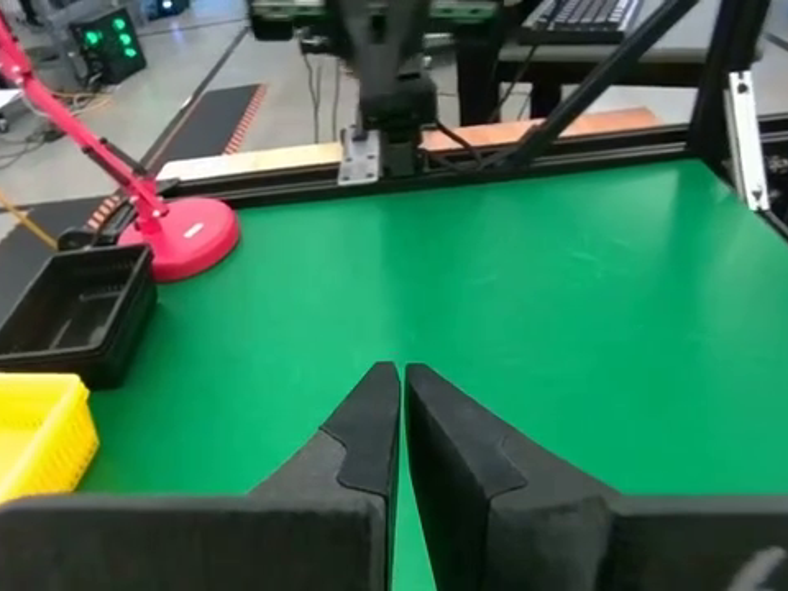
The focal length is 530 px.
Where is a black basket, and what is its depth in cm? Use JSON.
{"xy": [71, 330], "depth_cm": 54.5}
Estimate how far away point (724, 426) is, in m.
0.366
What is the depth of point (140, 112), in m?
3.719
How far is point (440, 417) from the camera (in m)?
0.080
